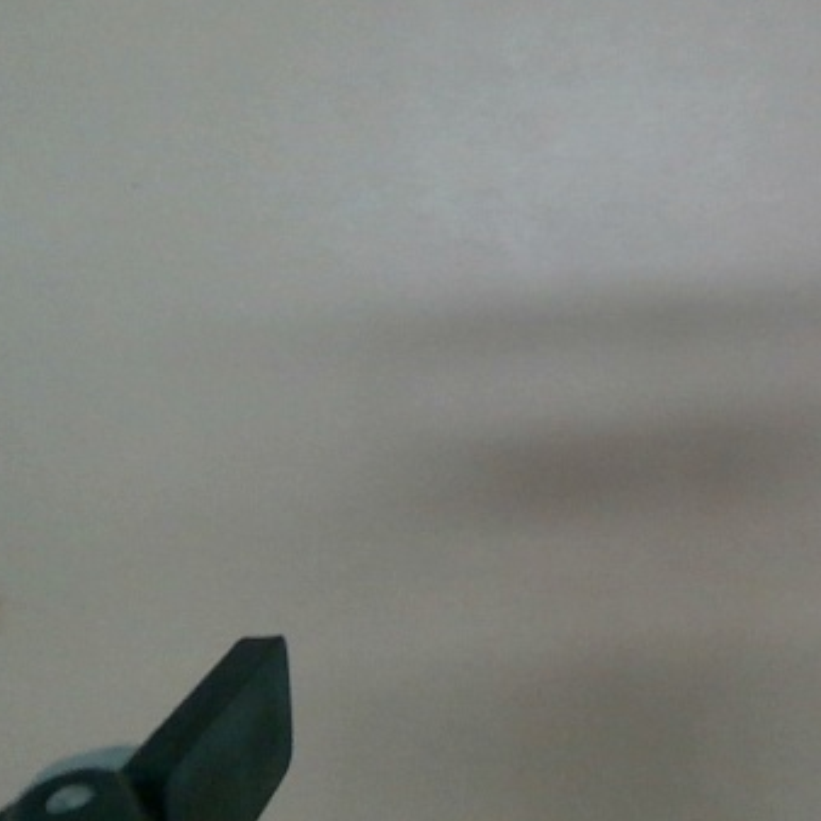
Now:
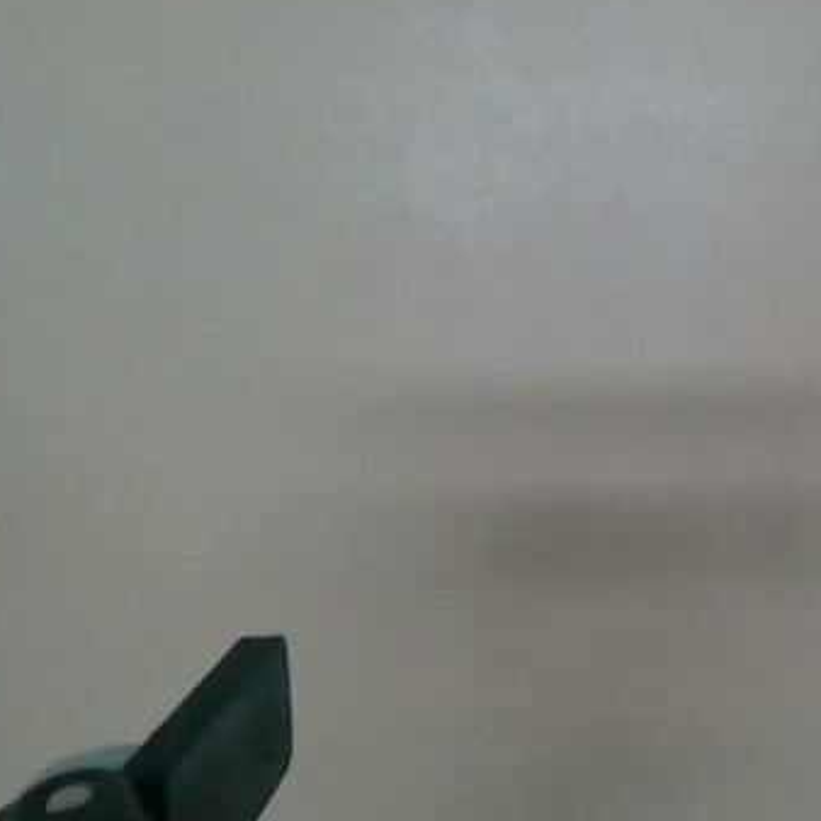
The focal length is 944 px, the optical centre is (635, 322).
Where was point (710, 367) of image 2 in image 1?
[770, 556]
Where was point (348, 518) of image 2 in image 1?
[406, 736]
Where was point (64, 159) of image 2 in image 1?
[82, 393]
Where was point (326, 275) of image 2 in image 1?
[365, 493]
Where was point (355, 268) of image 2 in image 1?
[395, 483]
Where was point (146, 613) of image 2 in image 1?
out of view
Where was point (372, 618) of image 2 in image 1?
out of view
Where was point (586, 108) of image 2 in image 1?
[625, 301]
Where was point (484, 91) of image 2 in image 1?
[517, 292]
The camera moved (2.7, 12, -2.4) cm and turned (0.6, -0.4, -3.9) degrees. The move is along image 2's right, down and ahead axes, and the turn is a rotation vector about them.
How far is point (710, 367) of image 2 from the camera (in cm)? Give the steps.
Same point in image 1: (770, 556)
Lens distortion: small
Without the rotation = (770, 556) rotated by (-0.6, 0.4, 3.9) degrees = (760, 576)
Disparity in y = 576 − 367 = 209 px
Pixels from centre = 576 − 322 = 254 px
Depth = (focal length × move down − pixels from centre × move ahead) / disparity = (944 × 12 − 254 × (-2.4)) / 209 = (11328 − (-609.6)) / 209 = 11937.6 / 209 = 57.1 cm
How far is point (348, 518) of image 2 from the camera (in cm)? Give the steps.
Same point in image 1: (406, 736)
Lens distortion: small
Without the rotation = (406, 736) rotated by (-0.6, 0.4, 3.9) degrees = (384, 731)
Disparity in y = 731 − 518 = 213 px
Pixels from centre = 731 − 322 = 409 px
Depth = (focal length × move down − pixels from centre × move ahead) / disparity = (944 × 12 − 409 × (-2.4)) / 213 = (11328 − (-981.6)) / 213 = 12309.6 / 213 = 57.8 cm
